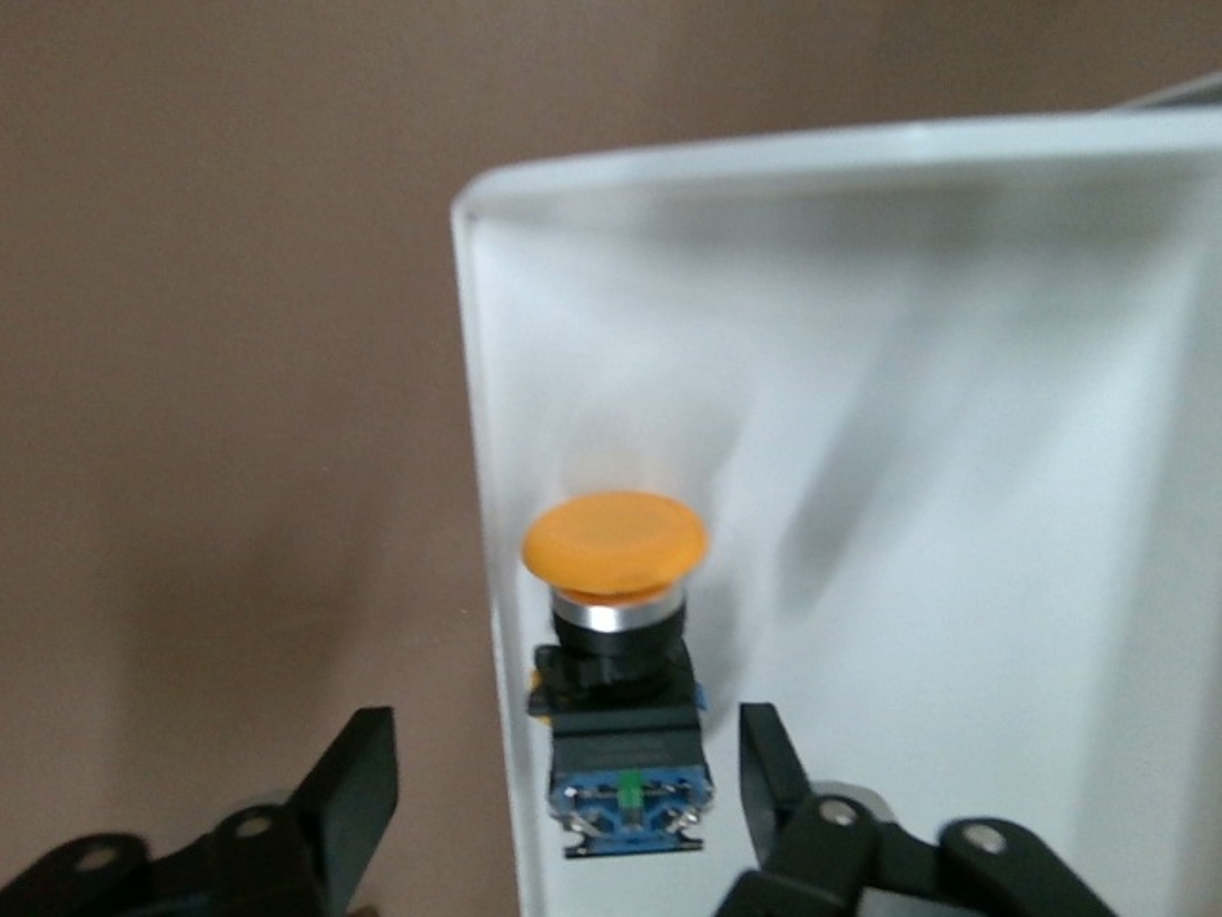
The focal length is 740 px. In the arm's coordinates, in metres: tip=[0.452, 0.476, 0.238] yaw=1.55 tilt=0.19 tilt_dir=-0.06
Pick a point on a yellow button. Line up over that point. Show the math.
Yellow button: at (604, 545)
Spot straight below the gripper: (566, 730)
Error right in the image ~ 0.009 m
Error up in the image ~ 0.041 m
Image right, in the arm's axes = (cos(yaw), sin(yaw)) = (cos(1.55), sin(1.55)) = (0.021, 1.000)
Image up, in the arm's axes = (-sin(yaw), cos(yaw)) = (-1.000, 0.021)
Move = error right * image right + error up * image up = 0.009 * (0.021, 1.000) + 0.041 * (-1.000, 0.021) = (-0.041, 0.010) m
Goal = tip + move = (0.452, 0.476) + (-0.041, 0.010) = (0.411, 0.486) m
Distance to move = sqrt((-0.041)**2 + 0.010**2) = 0.042 m
Already lined up (within 0.02 m)? 0.042 >= 0.02, so no
